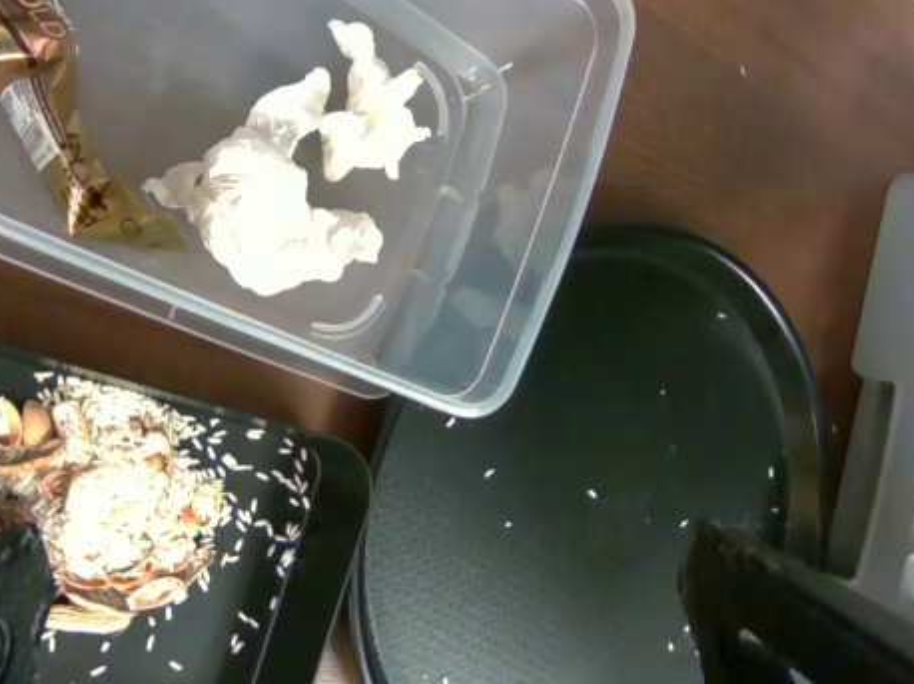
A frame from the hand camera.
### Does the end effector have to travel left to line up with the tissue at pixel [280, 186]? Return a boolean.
true

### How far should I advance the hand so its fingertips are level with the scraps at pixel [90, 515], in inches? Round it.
I'd say 5 inches.

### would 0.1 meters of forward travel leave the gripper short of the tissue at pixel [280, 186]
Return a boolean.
true

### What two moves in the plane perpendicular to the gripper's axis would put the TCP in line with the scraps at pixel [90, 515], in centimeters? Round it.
It's 11 centimeters to the left and 12 centimeters down.

